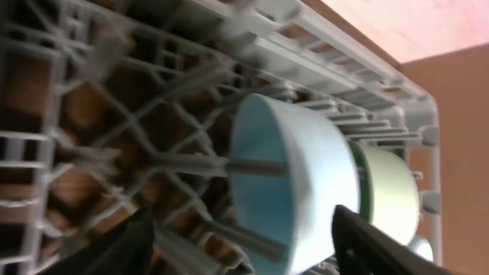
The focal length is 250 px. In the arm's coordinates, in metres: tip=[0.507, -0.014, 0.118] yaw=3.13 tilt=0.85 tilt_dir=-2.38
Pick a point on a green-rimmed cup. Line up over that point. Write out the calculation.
Green-rimmed cup: at (390, 195)
Where the gripper would land: (143, 197)
Error right in the image ≈ 0.187 m
Error up in the image ≈ -0.002 m
Image right, in the arm's axes = (cos(yaw), sin(yaw)) = (cos(3.13), sin(3.13)) = (-1.000, 0.012)
Image up, in the arm's axes = (-sin(yaw), cos(yaw)) = (-0.012, -1.000)
Move = error right × image right + error up × image up = 0.187 × (-1.000, 0.012) + (-0.002) × (-0.012, -1.000) = (-0.187, 0.004) m
Target = tip + move = (0.507, -0.014) + (-0.187, 0.004) = (0.320, -0.010) m
Distance to move = √((-0.187)² + 0.004²) = 0.187 m
Lined up before moving (within 0.02 m)? 0.187 ≥ 0.02, so no
